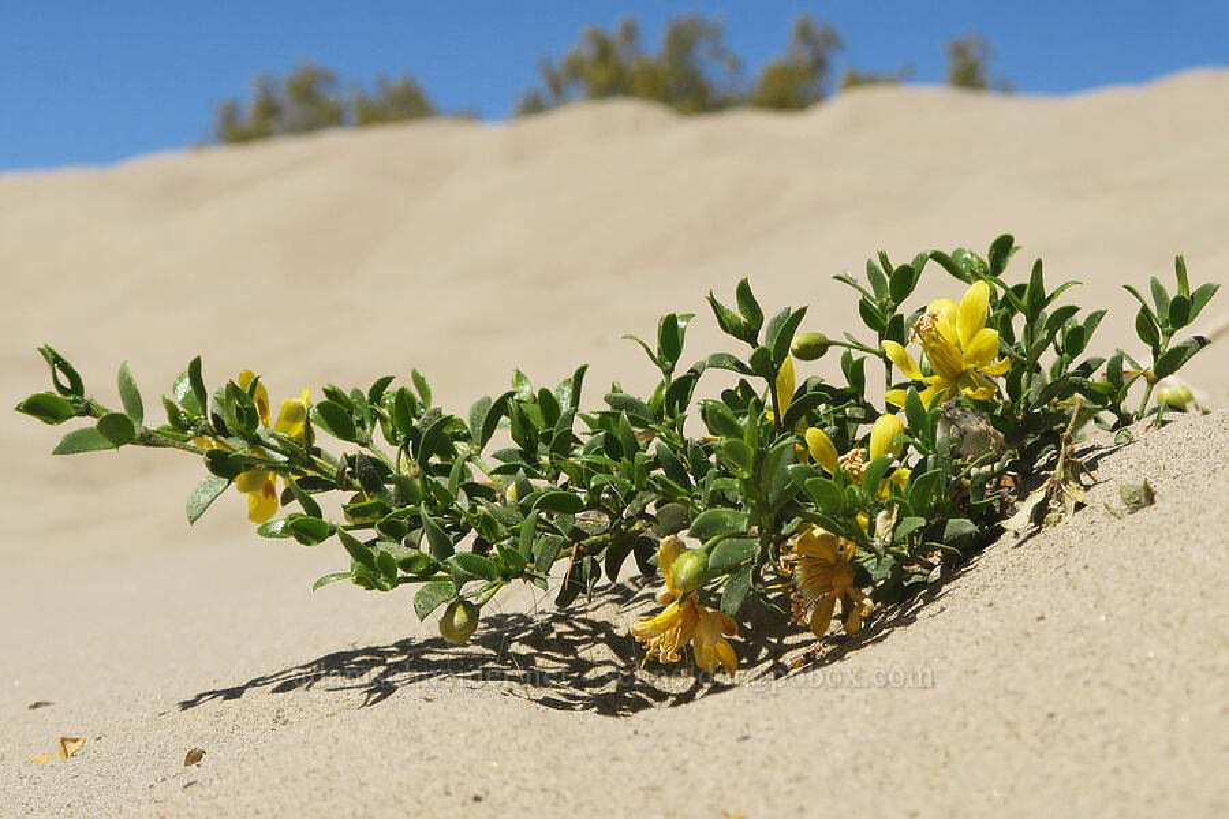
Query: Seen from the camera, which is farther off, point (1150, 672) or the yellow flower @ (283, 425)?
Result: yellow flower @ (283, 425)
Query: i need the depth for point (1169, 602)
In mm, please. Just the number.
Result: 247
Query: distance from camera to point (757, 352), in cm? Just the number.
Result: 29.4
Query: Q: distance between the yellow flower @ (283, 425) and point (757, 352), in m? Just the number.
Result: 0.085
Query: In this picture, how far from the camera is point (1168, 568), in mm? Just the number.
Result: 254
